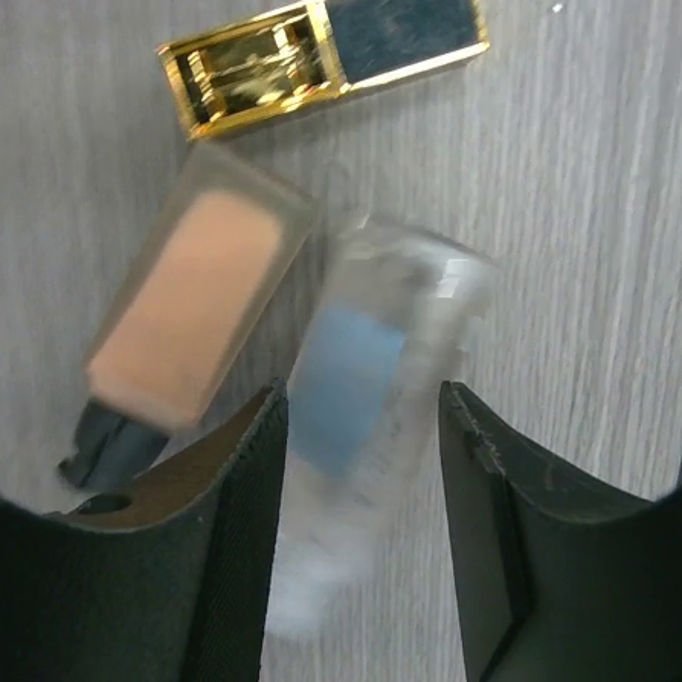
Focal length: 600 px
the black-gold lipstick lateral displacement from the jaws:
left: 1.0 cm
lateral move to align with the loose peach bottle:
left: 4.0 cm
approach-axis distance from the fingertips to the black-gold lipstick:
5.5 cm
gripper advance to level with the loose peach bottle:
1.4 cm
